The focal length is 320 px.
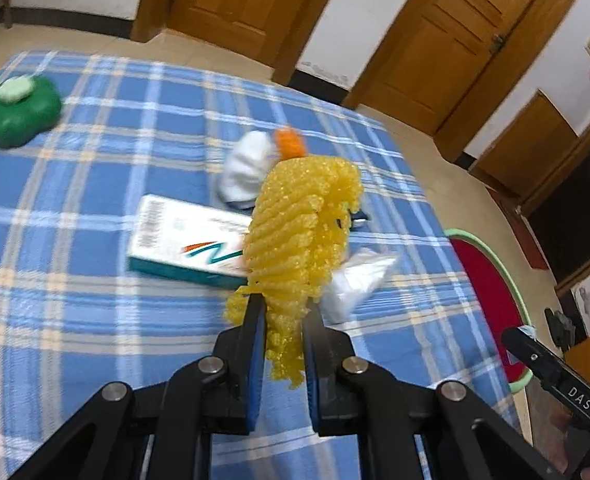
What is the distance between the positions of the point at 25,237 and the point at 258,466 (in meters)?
0.20

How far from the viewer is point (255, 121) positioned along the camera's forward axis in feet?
1.10

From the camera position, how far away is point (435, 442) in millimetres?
58

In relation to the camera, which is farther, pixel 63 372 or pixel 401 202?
pixel 401 202

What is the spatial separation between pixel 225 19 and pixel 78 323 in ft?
6.59

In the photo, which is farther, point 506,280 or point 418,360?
point 506,280

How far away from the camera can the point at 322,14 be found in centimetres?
135.0

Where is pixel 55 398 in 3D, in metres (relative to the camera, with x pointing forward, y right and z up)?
(0.117, -0.125, -0.087)

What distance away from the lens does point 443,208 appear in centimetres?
162.4

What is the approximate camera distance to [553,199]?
208.2cm

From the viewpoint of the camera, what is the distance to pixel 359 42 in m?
1.48

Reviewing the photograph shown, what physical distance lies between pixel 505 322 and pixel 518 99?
2037 mm

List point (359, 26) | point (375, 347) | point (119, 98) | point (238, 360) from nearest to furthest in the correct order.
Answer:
point (238, 360)
point (375, 347)
point (119, 98)
point (359, 26)

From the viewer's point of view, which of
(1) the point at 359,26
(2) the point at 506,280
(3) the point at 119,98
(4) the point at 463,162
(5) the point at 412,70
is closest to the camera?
(3) the point at 119,98

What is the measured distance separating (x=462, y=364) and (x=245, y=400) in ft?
0.83

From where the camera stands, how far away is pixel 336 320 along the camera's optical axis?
0.21 m

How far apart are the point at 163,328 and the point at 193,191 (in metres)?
0.11

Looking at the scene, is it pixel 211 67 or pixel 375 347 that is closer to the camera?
pixel 375 347

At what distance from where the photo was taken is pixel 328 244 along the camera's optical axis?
0.12m

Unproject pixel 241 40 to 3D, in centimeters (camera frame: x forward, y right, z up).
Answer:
(165.5, -32.3, 121.8)

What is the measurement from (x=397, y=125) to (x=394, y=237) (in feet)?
6.55

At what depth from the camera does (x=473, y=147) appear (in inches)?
79.47

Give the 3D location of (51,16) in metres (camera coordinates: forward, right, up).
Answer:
(1.131, -1.490, 1.338)
